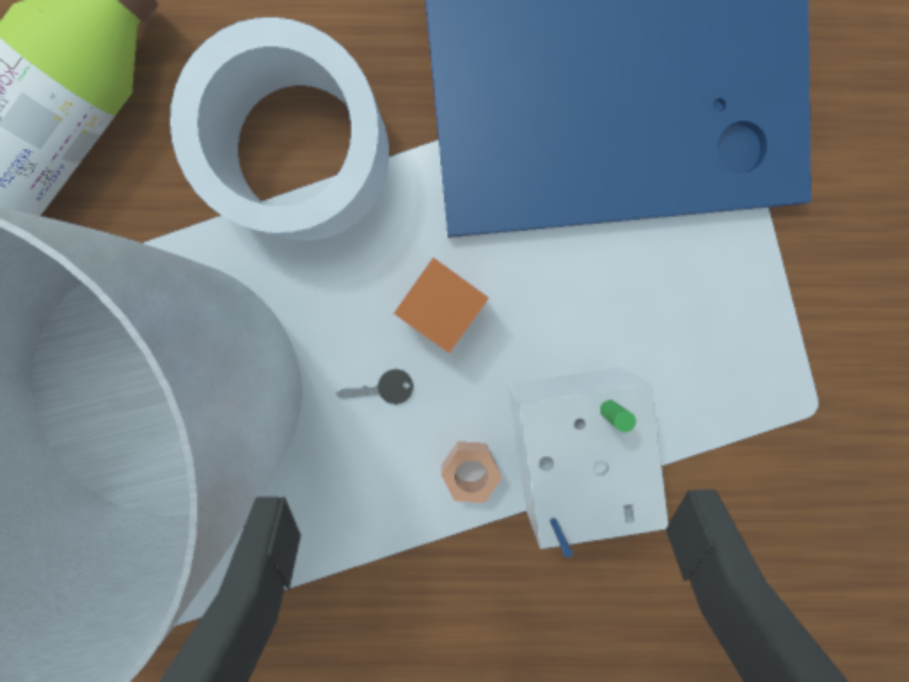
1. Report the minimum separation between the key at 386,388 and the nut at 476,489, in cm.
4
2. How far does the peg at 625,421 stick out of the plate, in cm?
2
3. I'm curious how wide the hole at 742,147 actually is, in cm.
3
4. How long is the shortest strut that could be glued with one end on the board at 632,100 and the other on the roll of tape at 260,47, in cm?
3
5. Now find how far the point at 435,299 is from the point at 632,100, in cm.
16
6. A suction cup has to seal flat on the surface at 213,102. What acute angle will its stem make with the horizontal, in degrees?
0
